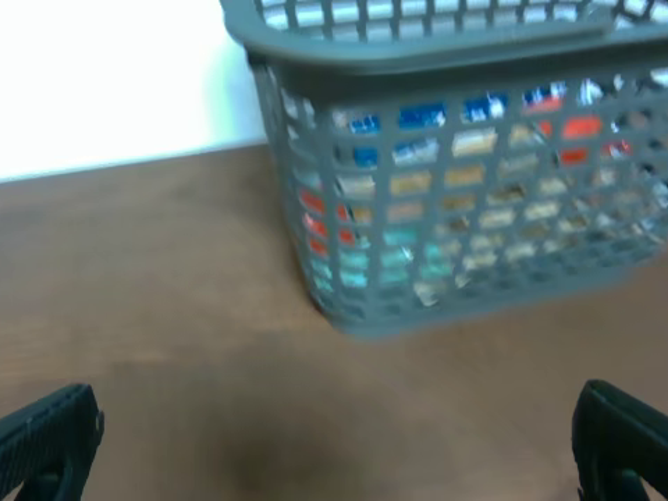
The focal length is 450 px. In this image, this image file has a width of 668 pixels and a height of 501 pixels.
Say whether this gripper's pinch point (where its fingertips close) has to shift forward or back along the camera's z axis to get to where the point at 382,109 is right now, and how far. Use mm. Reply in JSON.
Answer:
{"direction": "forward", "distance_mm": 138}

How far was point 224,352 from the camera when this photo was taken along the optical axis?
41.3 centimetres

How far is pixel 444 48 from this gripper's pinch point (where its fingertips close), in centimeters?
17.0

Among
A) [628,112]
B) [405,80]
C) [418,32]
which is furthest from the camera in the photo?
[418,32]

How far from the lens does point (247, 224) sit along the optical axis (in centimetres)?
54.6

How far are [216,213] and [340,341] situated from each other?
0.245m

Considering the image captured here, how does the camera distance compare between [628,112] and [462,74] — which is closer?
[462,74]

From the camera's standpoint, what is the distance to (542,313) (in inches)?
17.56

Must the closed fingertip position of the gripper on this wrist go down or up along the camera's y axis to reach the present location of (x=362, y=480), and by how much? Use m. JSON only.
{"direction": "down", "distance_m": 0.136}

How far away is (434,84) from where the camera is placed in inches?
8.93

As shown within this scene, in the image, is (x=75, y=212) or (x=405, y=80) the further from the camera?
(x=75, y=212)

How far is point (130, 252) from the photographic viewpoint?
0.511m

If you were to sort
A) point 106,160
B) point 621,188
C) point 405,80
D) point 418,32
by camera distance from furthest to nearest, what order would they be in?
1. point 106,160
2. point 418,32
3. point 621,188
4. point 405,80

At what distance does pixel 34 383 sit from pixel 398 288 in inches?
13.06

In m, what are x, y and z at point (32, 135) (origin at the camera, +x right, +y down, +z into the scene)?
(-0.410, -0.156, 0.591)

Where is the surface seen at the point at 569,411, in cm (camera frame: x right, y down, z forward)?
(4.2, 2.9, 8.2)

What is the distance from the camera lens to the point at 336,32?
46.2 cm

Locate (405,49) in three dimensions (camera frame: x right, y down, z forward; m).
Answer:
(0.031, -0.087, 0.197)

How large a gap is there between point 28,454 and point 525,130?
292 millimetres

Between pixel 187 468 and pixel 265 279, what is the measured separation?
0.660ft

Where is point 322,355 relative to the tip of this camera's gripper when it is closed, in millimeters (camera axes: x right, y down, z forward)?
(-6, 62, 317)

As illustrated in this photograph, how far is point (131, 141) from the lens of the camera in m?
0.634

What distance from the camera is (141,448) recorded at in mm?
345

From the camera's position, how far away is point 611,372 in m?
0.400

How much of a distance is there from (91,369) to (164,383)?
73mm

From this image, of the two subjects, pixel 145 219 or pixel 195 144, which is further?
pixel 195 144

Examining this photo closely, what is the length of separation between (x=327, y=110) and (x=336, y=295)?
17.3cm
